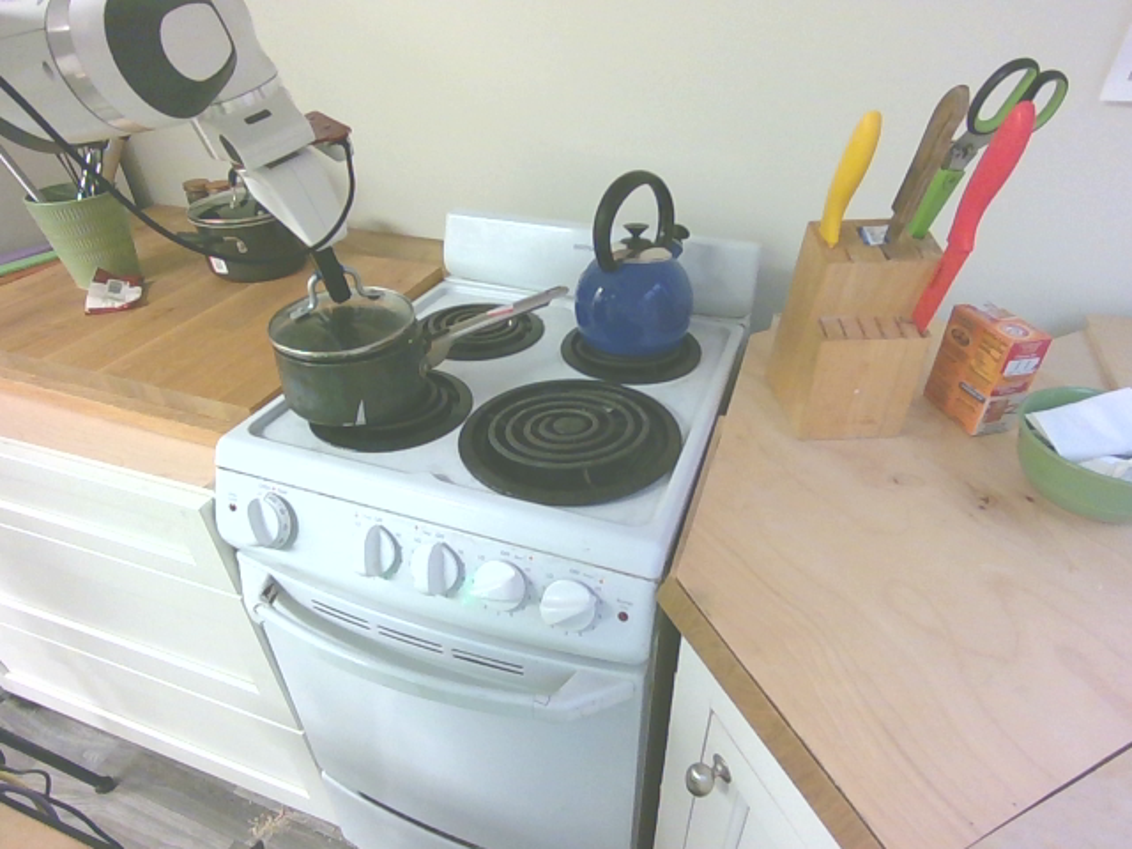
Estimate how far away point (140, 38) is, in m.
0.451
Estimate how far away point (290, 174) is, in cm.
56.5
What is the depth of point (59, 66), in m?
0.460
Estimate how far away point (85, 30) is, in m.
0.446
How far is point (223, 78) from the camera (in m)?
0.508
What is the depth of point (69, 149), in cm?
53.6
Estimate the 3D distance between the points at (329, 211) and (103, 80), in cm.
17.5
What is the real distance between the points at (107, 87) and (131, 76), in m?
0.023
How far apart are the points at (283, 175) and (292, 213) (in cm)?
3.0
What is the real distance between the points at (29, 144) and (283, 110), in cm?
18.5
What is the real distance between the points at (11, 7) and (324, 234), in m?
0.245
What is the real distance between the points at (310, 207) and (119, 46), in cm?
16.5
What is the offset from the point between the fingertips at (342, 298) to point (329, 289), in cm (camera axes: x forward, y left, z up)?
-2.4, 0.5, 0.5
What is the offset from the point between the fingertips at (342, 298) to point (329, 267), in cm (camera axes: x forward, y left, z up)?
-3.8, 0.0, 2.4
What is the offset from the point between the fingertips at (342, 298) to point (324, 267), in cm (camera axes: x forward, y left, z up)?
-4.2, 0.4, 2.3
